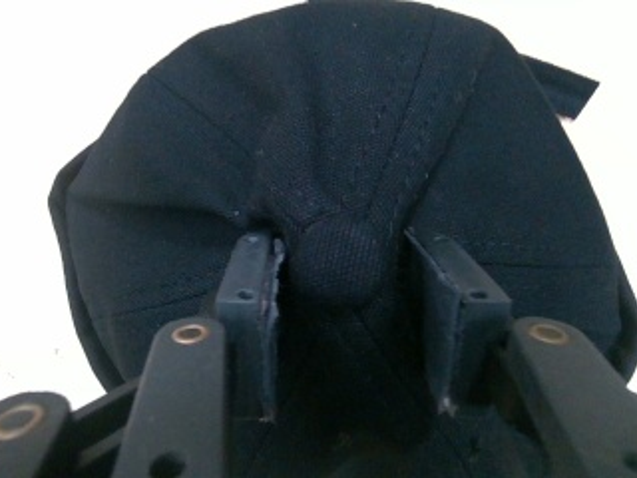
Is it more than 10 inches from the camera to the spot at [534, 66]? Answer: No.
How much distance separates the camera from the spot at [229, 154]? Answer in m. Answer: 0.110
